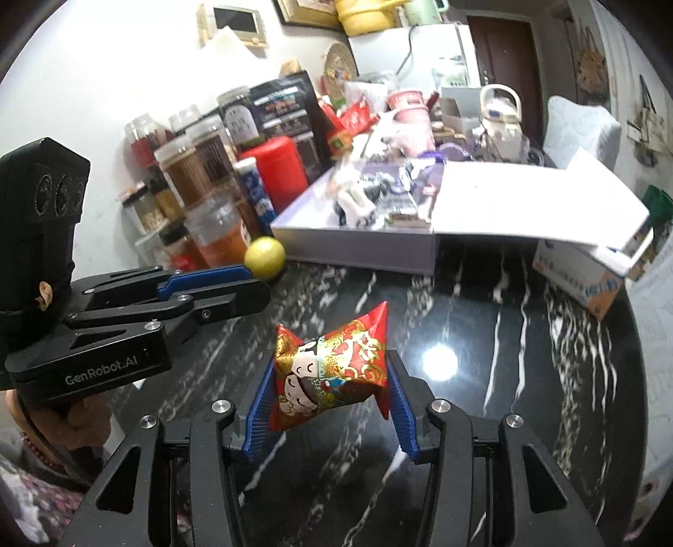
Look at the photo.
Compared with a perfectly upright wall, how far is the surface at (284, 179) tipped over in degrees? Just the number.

0

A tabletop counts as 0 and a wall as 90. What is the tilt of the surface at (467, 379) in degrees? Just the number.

0

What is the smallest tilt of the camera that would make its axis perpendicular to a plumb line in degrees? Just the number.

39

